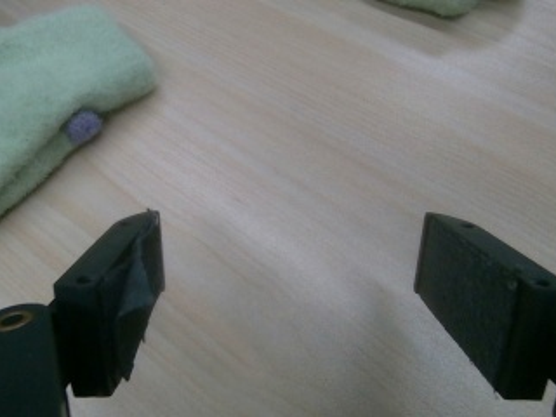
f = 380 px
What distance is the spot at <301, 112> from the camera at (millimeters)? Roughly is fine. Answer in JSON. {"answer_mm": 157}
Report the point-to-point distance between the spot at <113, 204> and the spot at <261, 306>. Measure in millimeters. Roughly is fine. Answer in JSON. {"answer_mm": 67}
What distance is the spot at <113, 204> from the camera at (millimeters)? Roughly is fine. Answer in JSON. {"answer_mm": 138}
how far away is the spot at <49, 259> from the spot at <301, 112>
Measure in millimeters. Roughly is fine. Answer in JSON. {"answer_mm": 111}
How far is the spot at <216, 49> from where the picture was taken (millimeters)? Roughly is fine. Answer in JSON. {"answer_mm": 174}
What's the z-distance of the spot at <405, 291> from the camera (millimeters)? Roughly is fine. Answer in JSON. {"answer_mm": 124}
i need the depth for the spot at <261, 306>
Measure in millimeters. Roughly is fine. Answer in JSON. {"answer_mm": 121}
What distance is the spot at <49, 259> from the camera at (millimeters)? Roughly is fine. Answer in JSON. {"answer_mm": 128}
